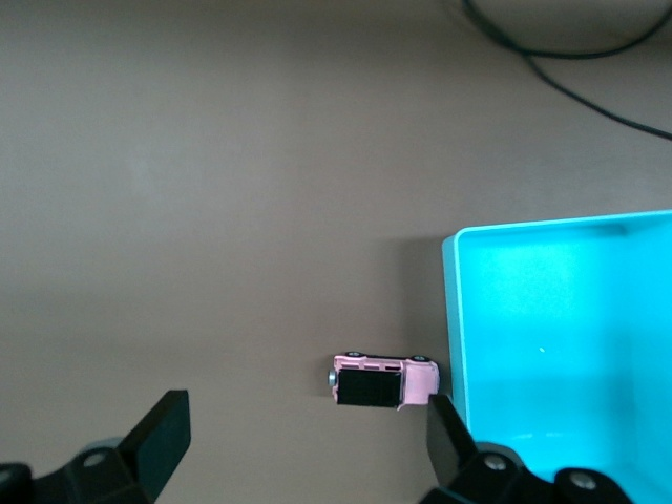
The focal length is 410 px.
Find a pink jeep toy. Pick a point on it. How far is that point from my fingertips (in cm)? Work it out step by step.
Where the fingertips would meet: at (311, 401), depth ~ 16.4 cm
Pink jeep toy: at (362, 380), depth ~ 46.0 cm
Ahead = object depth - fingertip depth = 46.0 - 16.4 = 29.6 cm
Right of the fingertips ~ 3.8 cm
Down from the fingertips ~ 8.4 cm
Distance = sqrt(ahead**2 + right**2 + down**2) = sqrt(29.6**2 + 3.8**2 + 8.4**2) = 31.0 cm
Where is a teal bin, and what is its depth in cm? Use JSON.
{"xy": [561, 303], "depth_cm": 49.2}
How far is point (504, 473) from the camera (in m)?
0.10
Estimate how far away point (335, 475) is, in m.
0.51
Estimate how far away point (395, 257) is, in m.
0.50
